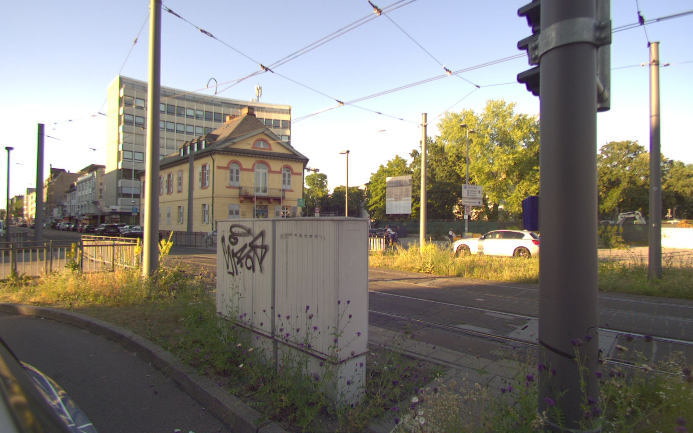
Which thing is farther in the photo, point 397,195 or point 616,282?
point 397,195

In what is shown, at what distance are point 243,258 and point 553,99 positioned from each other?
1548 cm

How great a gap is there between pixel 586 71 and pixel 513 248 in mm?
16531

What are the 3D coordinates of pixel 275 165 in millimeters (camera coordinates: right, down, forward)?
(-7155, -5233, 39290)

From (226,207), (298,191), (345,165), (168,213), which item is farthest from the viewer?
(168,213)

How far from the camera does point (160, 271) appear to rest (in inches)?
301

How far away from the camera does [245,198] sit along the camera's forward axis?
36960 millimetres

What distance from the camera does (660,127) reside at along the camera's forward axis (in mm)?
9677

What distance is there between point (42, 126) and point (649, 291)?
83.7 ft

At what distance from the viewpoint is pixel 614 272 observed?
995 centimetres

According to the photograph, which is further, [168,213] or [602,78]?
[168,213]

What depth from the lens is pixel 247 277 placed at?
1021 centimetres

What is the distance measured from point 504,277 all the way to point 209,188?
108ft

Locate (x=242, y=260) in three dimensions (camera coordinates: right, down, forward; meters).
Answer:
(-4.18, 1.85, 15.20)

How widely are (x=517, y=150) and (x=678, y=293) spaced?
5241 centimetres

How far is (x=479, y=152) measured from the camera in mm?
54535

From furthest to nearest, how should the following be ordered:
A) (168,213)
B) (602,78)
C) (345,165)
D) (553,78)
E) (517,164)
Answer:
(517,164), (168,213), (345,165), (553,78), (602,78)

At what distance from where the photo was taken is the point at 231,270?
1165 centimetres

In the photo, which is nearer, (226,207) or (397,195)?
(226,207)

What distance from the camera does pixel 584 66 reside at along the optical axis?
1751 millimetres

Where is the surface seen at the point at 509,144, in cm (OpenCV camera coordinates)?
(2738, -1124, 5854)

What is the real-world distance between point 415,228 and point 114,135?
5775 cm

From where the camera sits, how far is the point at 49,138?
19.0 meters
